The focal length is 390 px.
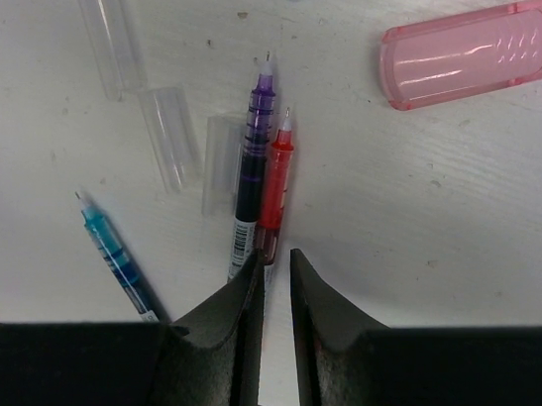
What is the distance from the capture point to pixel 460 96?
125 mm

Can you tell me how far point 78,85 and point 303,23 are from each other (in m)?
0.092

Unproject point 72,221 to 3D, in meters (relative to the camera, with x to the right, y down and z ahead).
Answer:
(-0.092, 0.009, 0.183)

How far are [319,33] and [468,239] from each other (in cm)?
9.9

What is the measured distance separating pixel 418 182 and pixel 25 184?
172 millimetres

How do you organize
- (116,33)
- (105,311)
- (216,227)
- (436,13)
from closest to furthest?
(436,13), (116,33), (216,227), (105,311)

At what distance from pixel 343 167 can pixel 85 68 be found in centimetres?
10.8

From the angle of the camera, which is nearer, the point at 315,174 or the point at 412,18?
the point at 412,18

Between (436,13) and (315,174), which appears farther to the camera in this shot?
(315,174)

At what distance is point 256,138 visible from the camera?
0.145 meters

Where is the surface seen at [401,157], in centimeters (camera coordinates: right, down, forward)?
(5.0, -1.7, 14.7)

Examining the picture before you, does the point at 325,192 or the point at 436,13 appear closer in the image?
the point at 436,13

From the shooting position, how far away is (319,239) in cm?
16.6

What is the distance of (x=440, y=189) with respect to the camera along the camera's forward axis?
0.149 m

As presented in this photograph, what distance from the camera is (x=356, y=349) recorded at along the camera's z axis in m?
0.040

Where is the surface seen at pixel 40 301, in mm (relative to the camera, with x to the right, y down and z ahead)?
(-122, 52, 207)

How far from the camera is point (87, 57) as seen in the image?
0.497 feet

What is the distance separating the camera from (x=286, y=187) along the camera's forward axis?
157 mm

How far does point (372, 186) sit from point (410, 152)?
0.020 meters

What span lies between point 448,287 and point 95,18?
0.177m

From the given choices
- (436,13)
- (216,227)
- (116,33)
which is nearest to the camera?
(436,13)

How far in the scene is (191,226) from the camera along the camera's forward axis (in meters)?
0.174

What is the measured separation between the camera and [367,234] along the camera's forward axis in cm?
16.1
